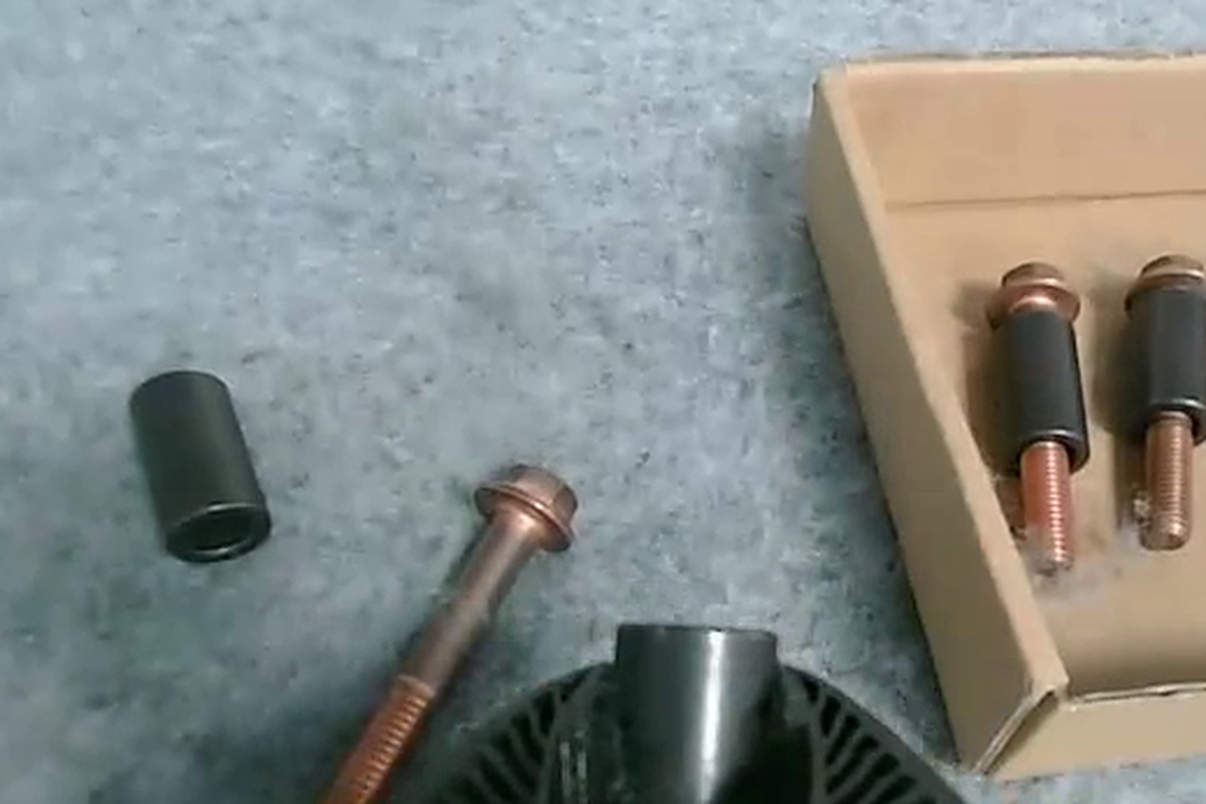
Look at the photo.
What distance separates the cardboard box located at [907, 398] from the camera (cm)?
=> ~19.4 cm
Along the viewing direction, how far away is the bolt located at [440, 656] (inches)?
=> ~7.1 in
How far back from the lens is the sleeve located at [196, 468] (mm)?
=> ~188 mm
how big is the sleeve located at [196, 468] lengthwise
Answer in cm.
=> ~3.7 cm
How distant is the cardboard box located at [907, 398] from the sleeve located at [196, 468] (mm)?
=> ~129 mm
